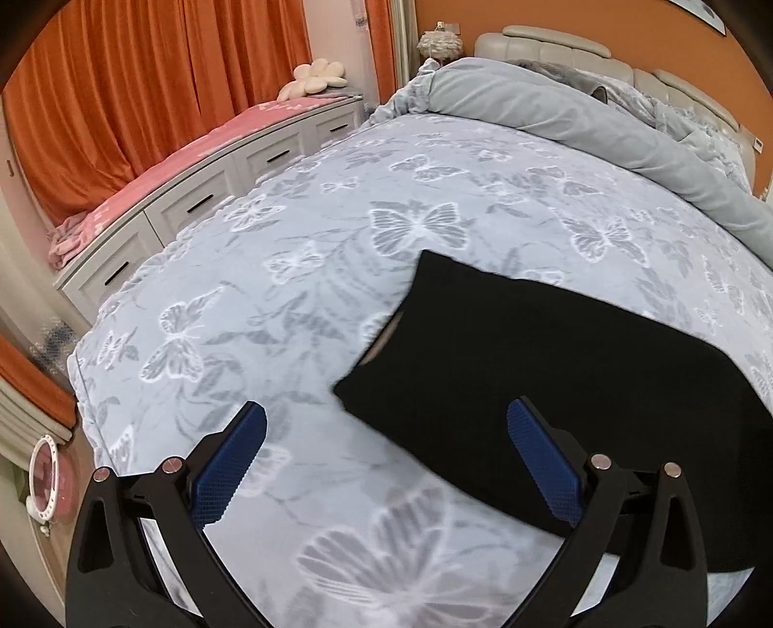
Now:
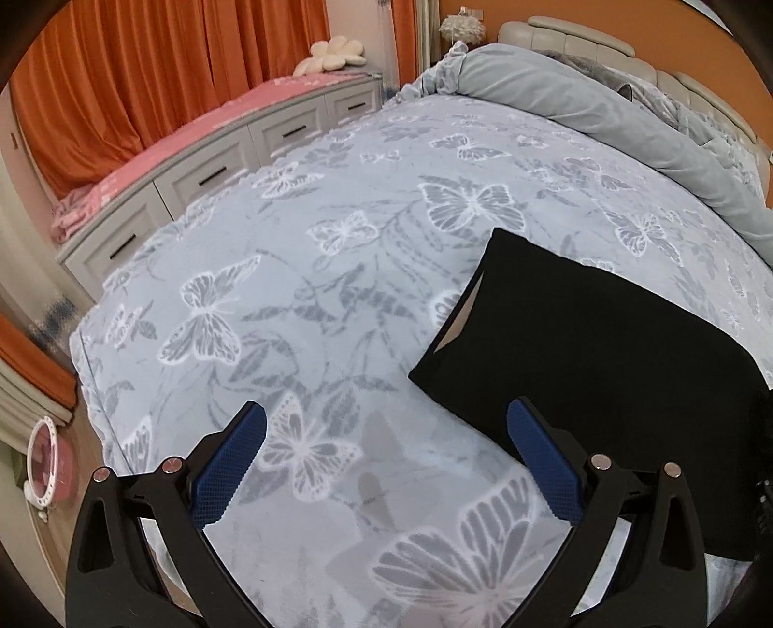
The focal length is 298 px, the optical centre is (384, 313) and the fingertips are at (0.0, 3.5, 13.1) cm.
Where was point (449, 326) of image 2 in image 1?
[372, 345]
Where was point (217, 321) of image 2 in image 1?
[186, 345]
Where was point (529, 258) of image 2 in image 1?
[454, 277]
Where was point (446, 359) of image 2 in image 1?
[368, 376]
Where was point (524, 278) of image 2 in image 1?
[449, 297]
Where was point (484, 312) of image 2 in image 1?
[405, 331]
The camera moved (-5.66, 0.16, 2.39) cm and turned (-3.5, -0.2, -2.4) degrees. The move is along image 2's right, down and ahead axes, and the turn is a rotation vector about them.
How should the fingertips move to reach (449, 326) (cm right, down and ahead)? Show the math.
Same point in image 1: (372, 345)
Lens distortion: small
Corrected for the turn = (372, 345) rotated by (3.5, 0.2, 2.4) degrees = (372, 326)
Parallax in x = 372 - 449 = -77 px
Pixels from centre = 372 - 384 = -12 px
Depth = (focal length * move right - pixels from centre * move ahead) / parallax = (298 * (-5.66) - (-12) * 2.39) / (-77) = (-1686.68 - (-28.68)) / (-77) = -1658 / (-77) = 21.5 cm
Right of the camera = (x - centre x) * depth / focal length = (449 - 384) * 21.5 / 298 = 4.7 cm
Down from the camera = (y - centre y) * depth / focal length = (326 - 313) * 21.5 / 298 = 0.9 cm
From the fingertips = (right, down, depth) - fingertips = (4.7, 0.9, 21.5) - (0.0, 3.5, 13.1) = (4.7, -2.6, 8.4) cm
If I closed now, would that point be between the fingertips? no
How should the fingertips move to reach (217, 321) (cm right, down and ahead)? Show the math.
Same point in image 1: (186, 345)
Lens distortion: too large to triangulate
Depth ~ 24.0 cm
Right of the camera ~ -15.2 cm
Down from the camera ~ 0.7 cm
From the fingertips = (right, down, depth) - fingertips = (-15.2, 0.7, 24.0) - (0.0, 3.5, 13.1) = (-15.2, -2.8, 10.9) cm
If I closed now, would that point be between the fingertips? no
